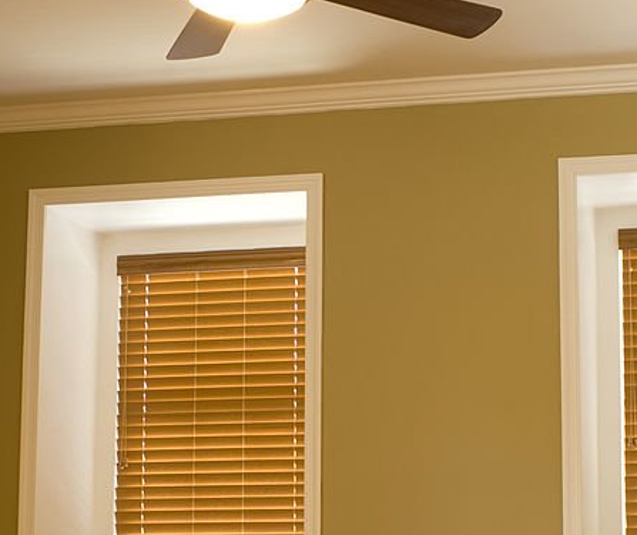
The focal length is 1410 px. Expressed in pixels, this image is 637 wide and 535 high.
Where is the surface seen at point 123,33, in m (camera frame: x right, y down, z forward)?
(-0.64, -0.77, 4.78)

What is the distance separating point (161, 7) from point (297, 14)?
43 cm

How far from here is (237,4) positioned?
3.46 metres

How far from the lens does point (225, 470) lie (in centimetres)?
553

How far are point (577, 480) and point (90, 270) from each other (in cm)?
219

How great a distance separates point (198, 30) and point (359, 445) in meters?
1.83

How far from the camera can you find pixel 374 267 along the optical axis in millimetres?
5139

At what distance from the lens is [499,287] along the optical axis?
16.4 ft

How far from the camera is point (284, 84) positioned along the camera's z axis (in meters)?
5.23

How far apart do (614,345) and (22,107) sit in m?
2.44

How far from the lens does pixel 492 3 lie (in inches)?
177

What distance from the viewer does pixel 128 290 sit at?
19.1 feet

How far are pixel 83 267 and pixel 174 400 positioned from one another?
2.13ft

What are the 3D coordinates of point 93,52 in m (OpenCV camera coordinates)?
(-0.77, -0.73, 4.96)

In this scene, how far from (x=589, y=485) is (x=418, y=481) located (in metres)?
0.62

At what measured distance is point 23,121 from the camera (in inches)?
219

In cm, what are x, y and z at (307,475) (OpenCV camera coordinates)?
(-4, 75, 501)

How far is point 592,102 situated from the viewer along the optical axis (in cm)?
505
